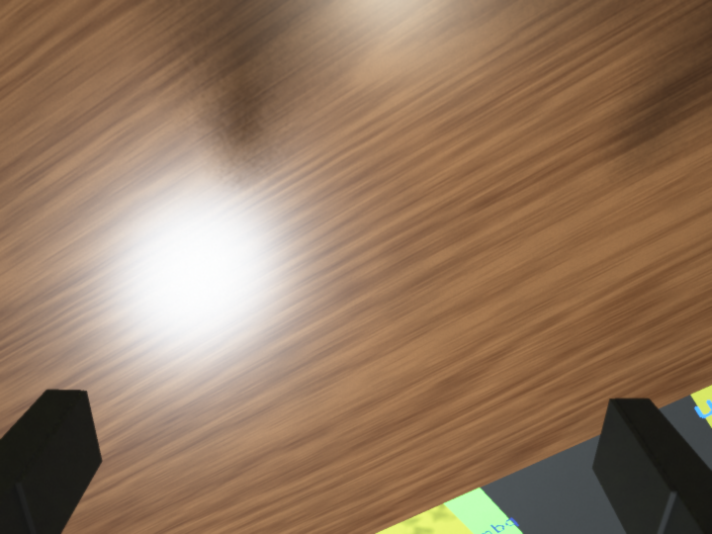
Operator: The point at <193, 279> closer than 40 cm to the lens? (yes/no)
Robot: Yes
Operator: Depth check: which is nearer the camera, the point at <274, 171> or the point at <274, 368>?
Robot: The point at <274, 171>
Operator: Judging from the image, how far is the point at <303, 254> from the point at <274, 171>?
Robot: 3.1 cm
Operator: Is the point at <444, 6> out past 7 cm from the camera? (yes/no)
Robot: Yes
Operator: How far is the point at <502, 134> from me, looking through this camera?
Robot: 17.8 cm
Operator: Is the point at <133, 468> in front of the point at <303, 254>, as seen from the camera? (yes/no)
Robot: No
